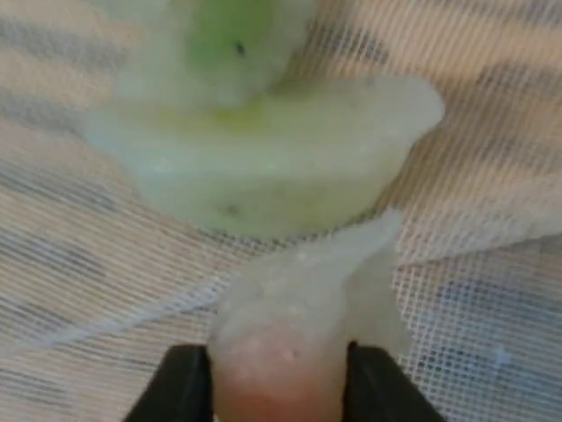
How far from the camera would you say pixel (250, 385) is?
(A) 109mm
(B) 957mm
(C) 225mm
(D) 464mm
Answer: (A) 109mm
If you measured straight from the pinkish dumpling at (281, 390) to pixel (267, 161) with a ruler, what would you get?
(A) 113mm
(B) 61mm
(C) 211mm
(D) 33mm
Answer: (B) 61mm
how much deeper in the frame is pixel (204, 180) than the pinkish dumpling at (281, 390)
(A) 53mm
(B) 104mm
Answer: (A) 53mm
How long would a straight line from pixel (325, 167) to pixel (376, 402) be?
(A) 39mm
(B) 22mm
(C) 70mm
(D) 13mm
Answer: (C) 70mm
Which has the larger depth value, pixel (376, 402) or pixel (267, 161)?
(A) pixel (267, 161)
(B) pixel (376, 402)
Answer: (A) pixel (267, 161)
